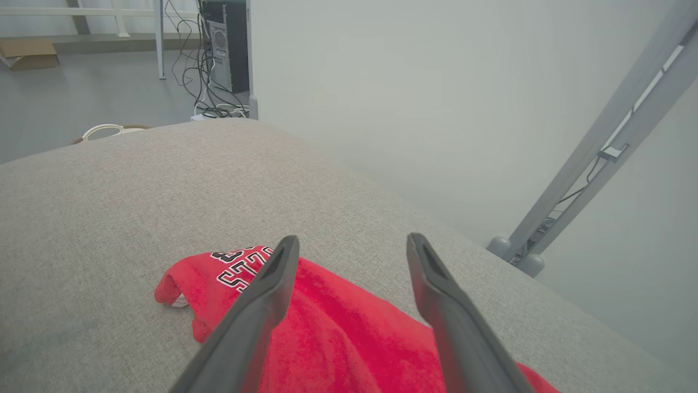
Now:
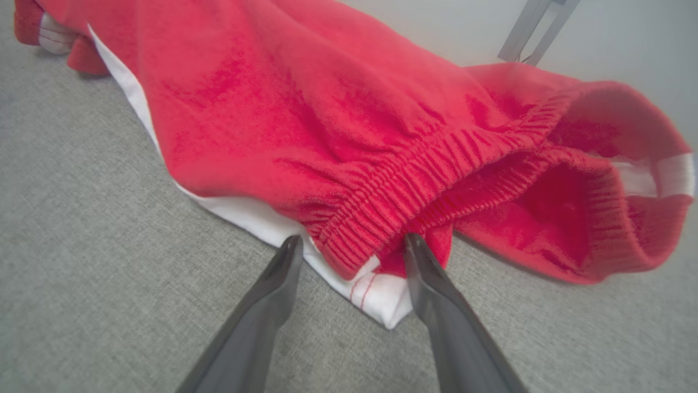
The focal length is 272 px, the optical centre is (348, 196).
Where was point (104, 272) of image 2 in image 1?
out of view
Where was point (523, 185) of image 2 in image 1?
out of view
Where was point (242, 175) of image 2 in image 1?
out of view
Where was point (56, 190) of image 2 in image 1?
out of view
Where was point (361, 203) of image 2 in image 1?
out of view
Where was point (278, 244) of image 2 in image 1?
out of view
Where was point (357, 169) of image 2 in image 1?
out of view
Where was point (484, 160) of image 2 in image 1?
out of view
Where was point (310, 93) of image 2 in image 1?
out of view
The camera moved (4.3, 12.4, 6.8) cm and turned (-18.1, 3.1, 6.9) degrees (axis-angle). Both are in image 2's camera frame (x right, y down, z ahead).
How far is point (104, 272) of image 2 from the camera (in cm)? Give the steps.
Same point in image 1: out of view, so can't triangulate
Estimated depth ~ 10.0 cm
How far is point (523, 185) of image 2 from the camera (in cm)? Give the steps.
Same point in image 1: out of view, so can't triangulate
Estimated depth ~ 10.0 cm
